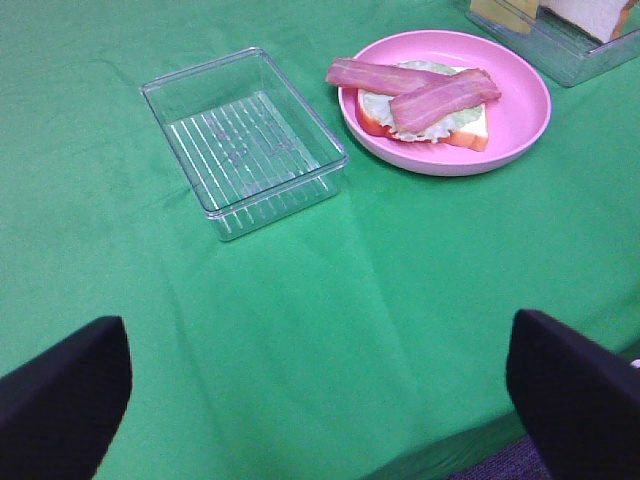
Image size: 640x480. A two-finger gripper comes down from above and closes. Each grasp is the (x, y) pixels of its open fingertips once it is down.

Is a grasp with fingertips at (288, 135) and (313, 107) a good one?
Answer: Yes

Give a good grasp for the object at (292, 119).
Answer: [[163, 183], [199, 159]]

